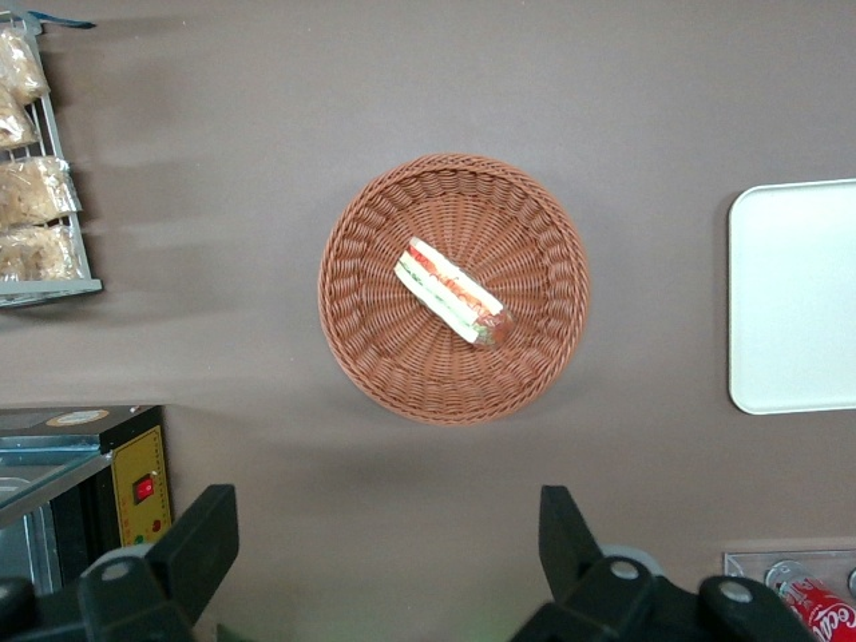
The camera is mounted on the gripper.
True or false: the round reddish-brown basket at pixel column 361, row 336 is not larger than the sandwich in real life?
False
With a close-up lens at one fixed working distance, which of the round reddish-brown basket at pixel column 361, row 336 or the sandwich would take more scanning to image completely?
The round reddish-brown basket
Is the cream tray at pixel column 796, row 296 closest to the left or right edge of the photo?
Right
